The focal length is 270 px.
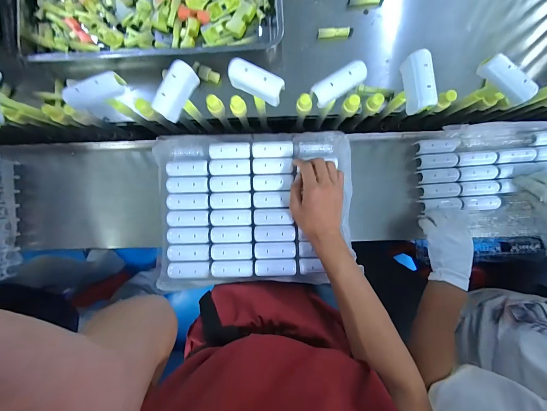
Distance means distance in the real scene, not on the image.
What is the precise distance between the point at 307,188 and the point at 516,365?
44.0 centimetres

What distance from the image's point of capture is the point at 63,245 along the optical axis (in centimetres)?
64.8

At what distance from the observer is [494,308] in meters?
0.566

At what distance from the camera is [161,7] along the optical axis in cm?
62.1

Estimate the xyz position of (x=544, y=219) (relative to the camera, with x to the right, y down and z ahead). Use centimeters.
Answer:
(57.5, 3.1, 58.2)

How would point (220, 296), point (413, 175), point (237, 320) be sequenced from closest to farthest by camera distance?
point (237, 320)
point (220, 296)
point (413, 175)

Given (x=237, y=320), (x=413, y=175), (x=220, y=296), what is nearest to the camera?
(x=237, y=320)

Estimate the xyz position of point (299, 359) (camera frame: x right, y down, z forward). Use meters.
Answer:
(0.032, 0.189, 0.338)

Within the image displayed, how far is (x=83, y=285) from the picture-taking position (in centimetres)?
111.6

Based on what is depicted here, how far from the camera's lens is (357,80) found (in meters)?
0.375

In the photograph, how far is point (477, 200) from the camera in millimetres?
573

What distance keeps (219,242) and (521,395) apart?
1.640 ft

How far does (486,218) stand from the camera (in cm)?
59.0

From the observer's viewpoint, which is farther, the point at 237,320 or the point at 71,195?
the point at 71,195

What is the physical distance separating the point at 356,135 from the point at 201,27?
43.5cm

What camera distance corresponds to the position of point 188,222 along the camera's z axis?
50.9cm

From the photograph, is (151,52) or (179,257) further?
(151,52)

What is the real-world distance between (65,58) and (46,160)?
23.5 cm

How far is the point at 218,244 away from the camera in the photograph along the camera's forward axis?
0.513m

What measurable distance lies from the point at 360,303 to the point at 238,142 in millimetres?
352

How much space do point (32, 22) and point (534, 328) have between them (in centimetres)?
117.6

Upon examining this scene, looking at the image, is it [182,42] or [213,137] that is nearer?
[213,137]

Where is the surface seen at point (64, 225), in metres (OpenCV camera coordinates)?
(-0.490, 0.048, 0.644)
